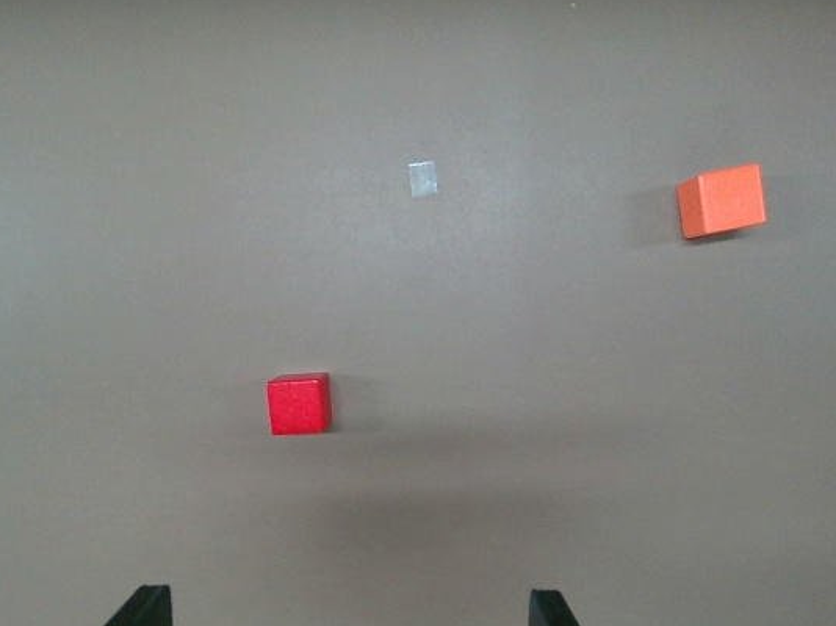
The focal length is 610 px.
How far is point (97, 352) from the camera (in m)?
0.604
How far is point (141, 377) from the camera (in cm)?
60.3
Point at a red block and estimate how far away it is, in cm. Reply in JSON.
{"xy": [301, 404], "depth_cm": 54.5}
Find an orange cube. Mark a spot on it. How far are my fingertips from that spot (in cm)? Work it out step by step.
Where the fingertips would meet: at (353, 602), depth ≈ 16.4 cm
Orange cube: at (720, 199), depth ≈ 50.0 cm
Ahead = object depth - fingertip depth = 50.0 - 16.4 = 33.6 cm
Right of the fingertips ≈ 28.4 cm
Down from the fingertips ≈ -20.6 cm
Distance = √(ahead² + right² + down²) = √(33.6² + 28.4² + (-20.6)²) = 48.6 cm
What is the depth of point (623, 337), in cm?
56.2
